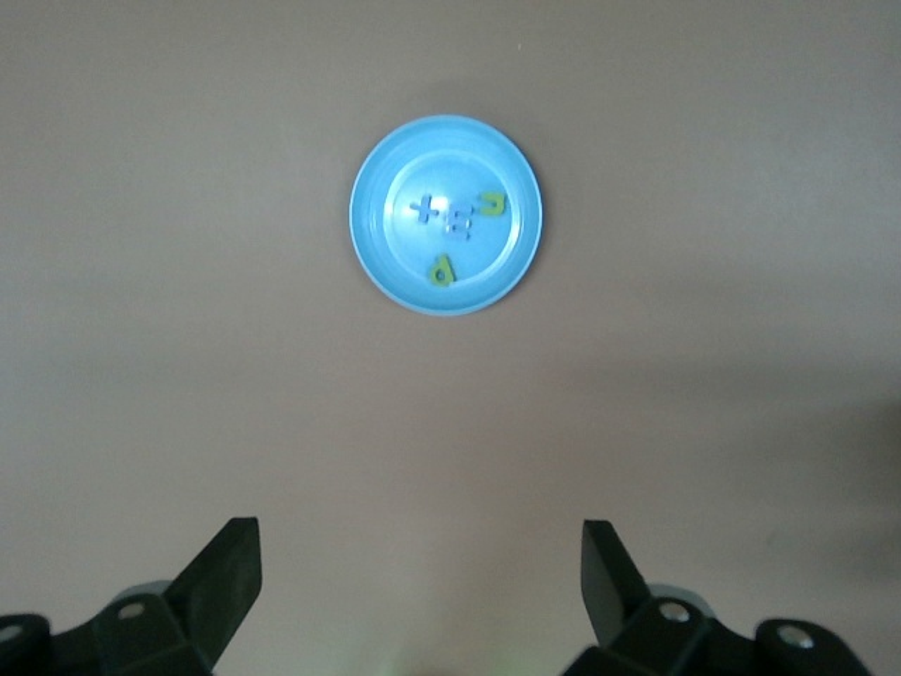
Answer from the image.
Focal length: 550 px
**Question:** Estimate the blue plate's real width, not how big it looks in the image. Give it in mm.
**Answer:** About 199 mm.

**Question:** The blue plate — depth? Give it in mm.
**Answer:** Its depth is about 574 mm.

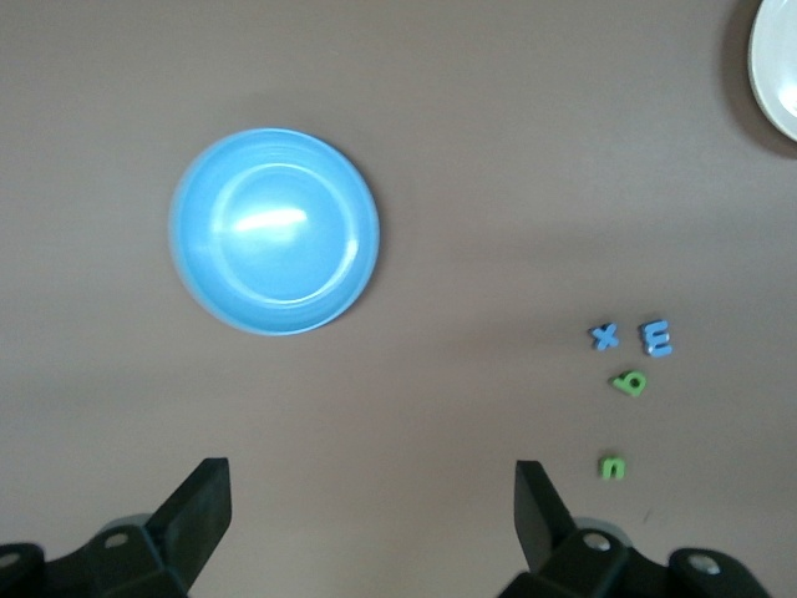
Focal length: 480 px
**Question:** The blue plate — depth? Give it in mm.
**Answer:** Its depth is about 484 mm.

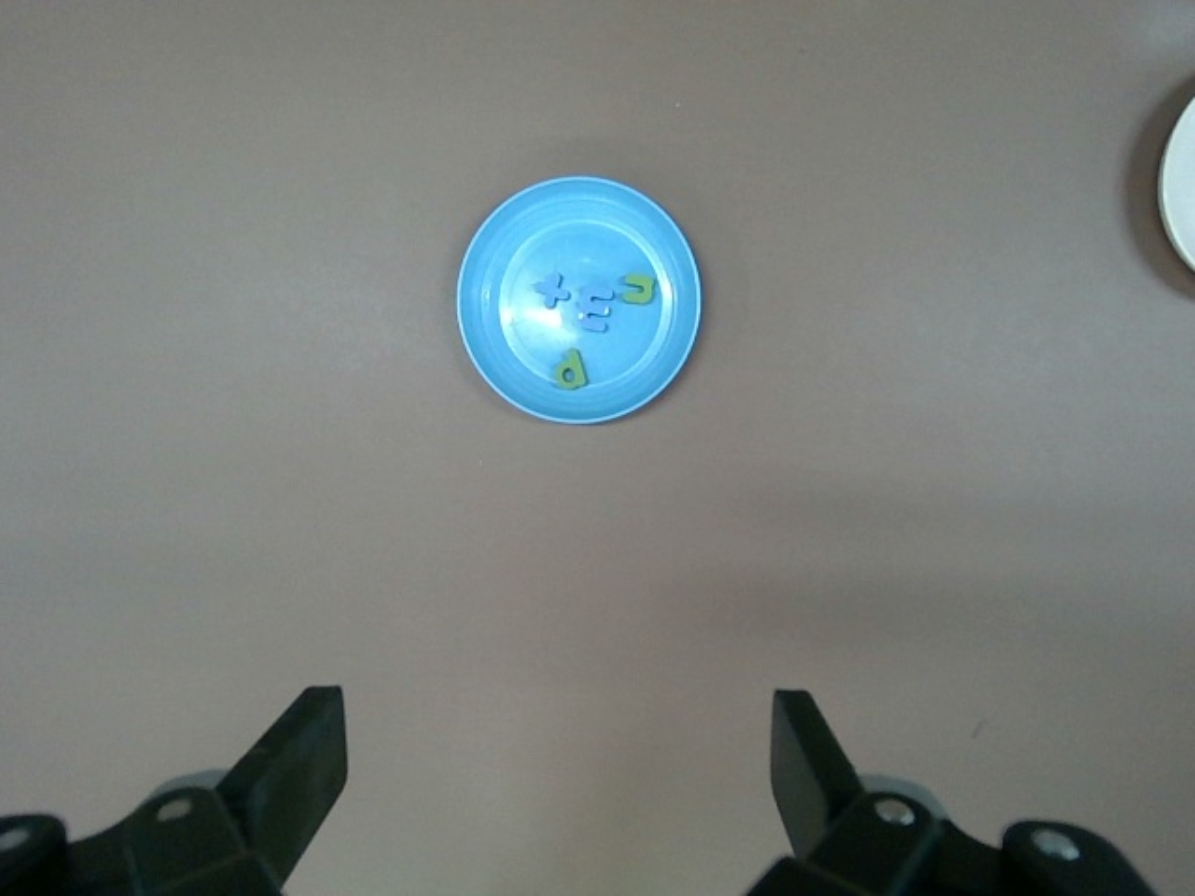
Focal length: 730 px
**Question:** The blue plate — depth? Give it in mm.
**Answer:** Its depth is about 608 mm.

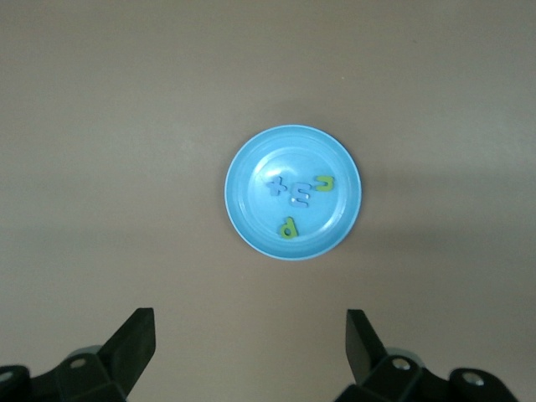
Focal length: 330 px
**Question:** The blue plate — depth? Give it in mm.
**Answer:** Its depth is about 496 mm.

